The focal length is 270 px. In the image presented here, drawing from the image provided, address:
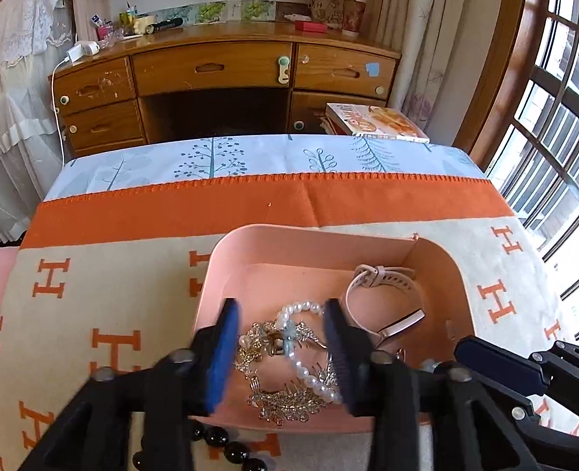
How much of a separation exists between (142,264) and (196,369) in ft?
0.55

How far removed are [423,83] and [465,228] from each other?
0.71m

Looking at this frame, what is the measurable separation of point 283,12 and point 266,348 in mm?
1328

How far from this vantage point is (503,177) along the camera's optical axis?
707mm

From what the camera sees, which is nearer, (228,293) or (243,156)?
(228,293)

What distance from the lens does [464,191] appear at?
0.31m

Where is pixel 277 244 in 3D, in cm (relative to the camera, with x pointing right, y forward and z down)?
(-0.9, 19.5, 0.7)

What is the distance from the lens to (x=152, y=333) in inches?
6.66

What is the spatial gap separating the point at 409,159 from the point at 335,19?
920mm

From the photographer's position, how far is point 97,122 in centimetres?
69.7

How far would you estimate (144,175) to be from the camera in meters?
0.28

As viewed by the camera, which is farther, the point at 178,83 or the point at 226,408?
the point at 178,83

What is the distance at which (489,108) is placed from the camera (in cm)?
53.0

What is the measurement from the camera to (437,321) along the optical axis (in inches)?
6.98

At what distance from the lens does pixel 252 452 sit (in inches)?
4.96

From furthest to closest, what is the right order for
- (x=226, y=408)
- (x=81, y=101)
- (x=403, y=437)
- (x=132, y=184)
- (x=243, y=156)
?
(x=81, y=101)
(x=243, y=156)
(x=132, y=184)
(x=226, y=408)
(x=403, y=437)

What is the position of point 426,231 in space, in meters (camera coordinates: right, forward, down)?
(0.145, 0.257, -0.005)

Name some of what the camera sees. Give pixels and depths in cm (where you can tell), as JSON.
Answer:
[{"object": "gold-and-teal charm", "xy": [281, 340], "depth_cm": 16.4}, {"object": "pearl bracelet", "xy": [301, 307]}, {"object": "pink-strapped watch", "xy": [383, 287], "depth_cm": 20.7}, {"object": "orange-and-cream blanket", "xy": [105, 284], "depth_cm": 18.7}, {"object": "black bead bracelet", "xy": [235, 451]}, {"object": "pink tray", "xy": [322, 235], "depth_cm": 18.5}]
